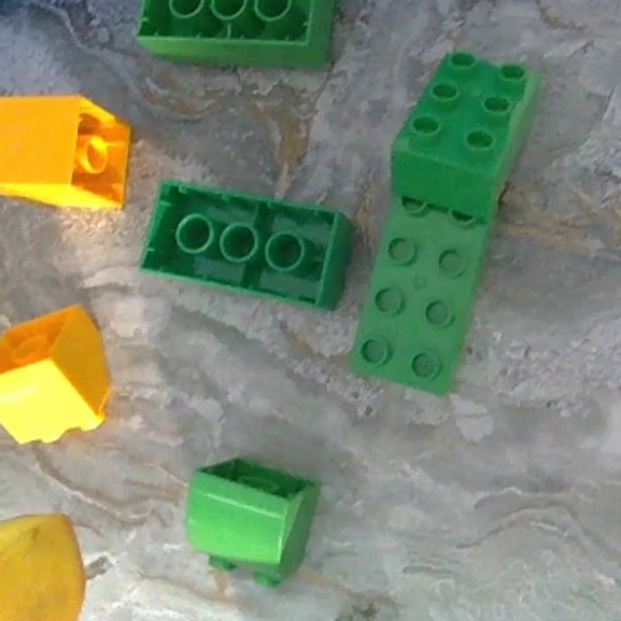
Is the flat green plate located at (x=417, y=305) within 30 centimetres of the gripper's fingertips by straight-line distance? (Y/N)
Y
In the photo, does the small green block located at (x=253, y=519) lie right or left of the flat green plate located at (x=417, y=305)?
left
is the two-by-two within 30 centimetres of the gripper fingertips, measured straight-line? (Y/N)
Y
For reaching the small green block located at (x=253, y=519), does the two-by-two go up or down in the picture?
down
